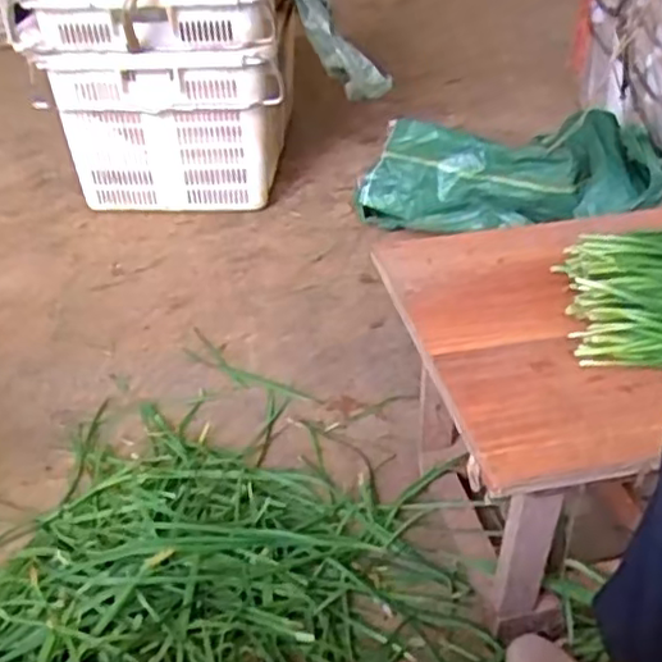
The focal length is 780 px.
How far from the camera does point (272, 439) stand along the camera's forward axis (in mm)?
1069

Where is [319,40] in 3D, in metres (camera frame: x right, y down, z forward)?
(-0.022, -0.555, 1.462)

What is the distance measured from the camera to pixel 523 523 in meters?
0.727

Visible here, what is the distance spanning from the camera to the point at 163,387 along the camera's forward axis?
1.164 metres

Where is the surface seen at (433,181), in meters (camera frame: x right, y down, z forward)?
(0.181, -0.266, 1.374)

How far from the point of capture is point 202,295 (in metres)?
1.335

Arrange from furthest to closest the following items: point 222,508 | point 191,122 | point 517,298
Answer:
1. point 191,122
2. point 222,508
3. point 517,298

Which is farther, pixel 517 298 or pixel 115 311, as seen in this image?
pixel 115 311

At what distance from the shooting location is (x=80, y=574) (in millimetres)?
818

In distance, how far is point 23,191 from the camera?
5.346ft

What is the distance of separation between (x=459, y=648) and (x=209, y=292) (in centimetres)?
74.0

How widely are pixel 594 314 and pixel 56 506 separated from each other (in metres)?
0.674

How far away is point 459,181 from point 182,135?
0.518 m

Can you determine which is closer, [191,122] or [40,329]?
[40,329]

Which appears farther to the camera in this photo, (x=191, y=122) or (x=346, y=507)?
(x=191, y=122)

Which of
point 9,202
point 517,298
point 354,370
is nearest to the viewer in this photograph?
point 517,298

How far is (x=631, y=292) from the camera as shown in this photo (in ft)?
2.438

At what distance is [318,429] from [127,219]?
0.685m

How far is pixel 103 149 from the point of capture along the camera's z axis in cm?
145.2

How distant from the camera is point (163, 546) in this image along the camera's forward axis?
0.842 metres

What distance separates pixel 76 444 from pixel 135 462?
103 millimetres

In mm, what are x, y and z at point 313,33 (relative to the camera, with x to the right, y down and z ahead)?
(-35, -577, 1488)

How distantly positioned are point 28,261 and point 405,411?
2.537 feet
